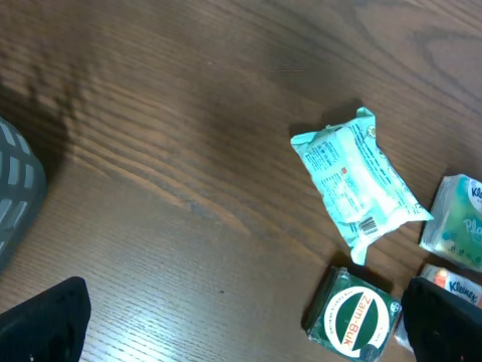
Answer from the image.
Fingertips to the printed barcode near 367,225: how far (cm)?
20.6
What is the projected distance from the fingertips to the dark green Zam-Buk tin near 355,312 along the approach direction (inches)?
4.9
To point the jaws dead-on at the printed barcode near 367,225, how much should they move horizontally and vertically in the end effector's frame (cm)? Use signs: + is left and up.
[-10.4, -8.1]
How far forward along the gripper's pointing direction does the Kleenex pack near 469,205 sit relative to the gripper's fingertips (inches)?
7.0
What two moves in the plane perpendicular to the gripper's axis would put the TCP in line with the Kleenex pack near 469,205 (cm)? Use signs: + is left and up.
[-20.0, -7.3]
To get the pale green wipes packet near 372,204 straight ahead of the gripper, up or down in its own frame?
down
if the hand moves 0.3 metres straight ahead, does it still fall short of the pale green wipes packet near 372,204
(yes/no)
no
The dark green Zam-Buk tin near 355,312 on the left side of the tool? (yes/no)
no
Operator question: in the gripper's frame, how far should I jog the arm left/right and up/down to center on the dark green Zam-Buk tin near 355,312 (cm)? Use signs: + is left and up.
[-9.3, -14.3]
